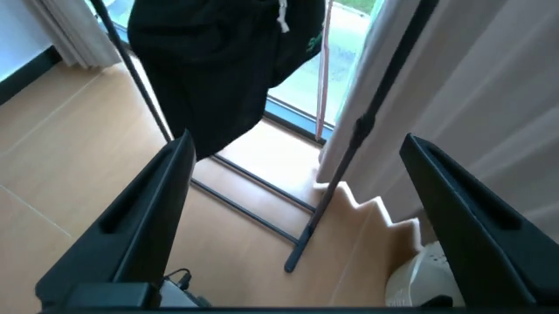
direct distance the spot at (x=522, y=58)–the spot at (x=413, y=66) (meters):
0.2
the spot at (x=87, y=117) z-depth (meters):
1.5
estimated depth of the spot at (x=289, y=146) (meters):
1.5
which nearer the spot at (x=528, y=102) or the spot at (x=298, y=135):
spot at (x=528, y=102)
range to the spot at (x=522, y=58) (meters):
0.6
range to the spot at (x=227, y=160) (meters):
1.4
